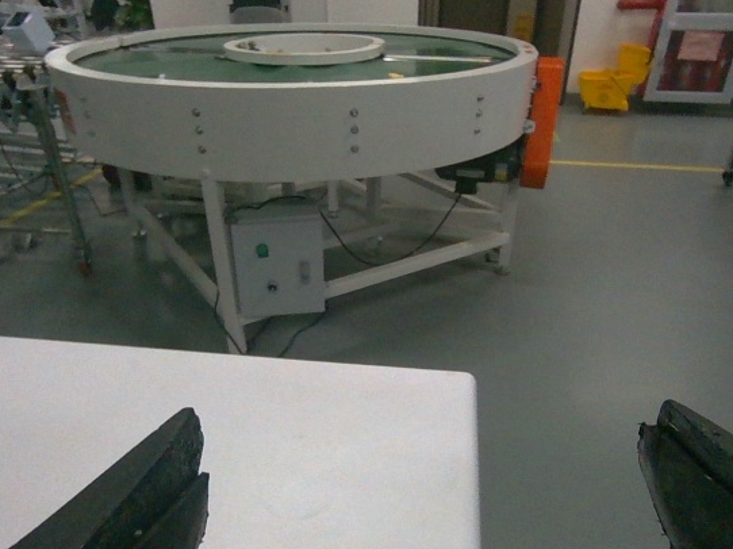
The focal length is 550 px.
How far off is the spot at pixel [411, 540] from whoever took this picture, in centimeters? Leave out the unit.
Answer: 35.1
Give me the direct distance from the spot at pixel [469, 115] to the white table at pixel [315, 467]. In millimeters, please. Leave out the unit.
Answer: 1292
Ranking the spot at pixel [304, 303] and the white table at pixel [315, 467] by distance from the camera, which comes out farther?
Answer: spot at pixel [304, 303]
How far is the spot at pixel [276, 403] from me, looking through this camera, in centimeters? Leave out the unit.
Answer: 46.5
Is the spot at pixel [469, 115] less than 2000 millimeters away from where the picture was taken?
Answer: Yes
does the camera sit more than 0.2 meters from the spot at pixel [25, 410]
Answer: Yes
